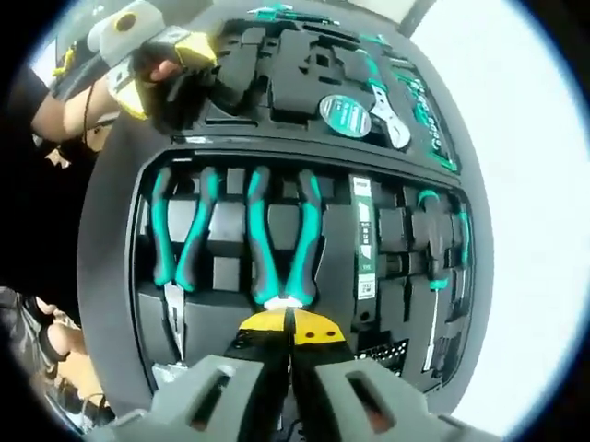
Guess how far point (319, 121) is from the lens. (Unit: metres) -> The depth is 0.16 m.
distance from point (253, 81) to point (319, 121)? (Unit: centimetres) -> My estimate is 8 cm.
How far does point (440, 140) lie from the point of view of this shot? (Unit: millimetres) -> Roughly 196 mm from the viewpoint.
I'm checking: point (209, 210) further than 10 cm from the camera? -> yes
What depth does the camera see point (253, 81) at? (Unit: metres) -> Estimated at 0.16 m.
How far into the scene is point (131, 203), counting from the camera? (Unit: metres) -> 0.11 m, roughly.
